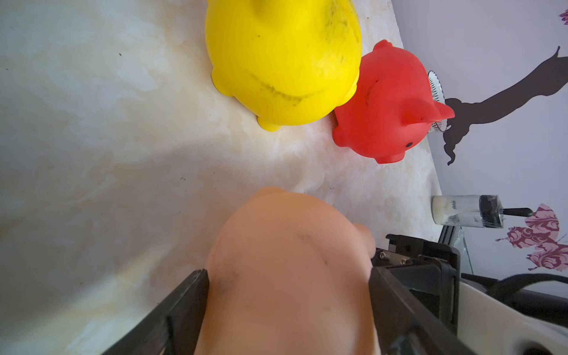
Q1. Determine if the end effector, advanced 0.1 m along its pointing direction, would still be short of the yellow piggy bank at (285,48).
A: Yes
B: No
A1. B

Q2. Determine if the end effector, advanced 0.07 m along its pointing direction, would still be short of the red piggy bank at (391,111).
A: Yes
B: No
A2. A

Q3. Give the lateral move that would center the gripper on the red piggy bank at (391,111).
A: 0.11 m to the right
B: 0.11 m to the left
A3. A

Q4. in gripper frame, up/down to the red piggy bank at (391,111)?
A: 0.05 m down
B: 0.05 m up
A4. B

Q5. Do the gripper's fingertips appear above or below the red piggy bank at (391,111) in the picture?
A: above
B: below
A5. B

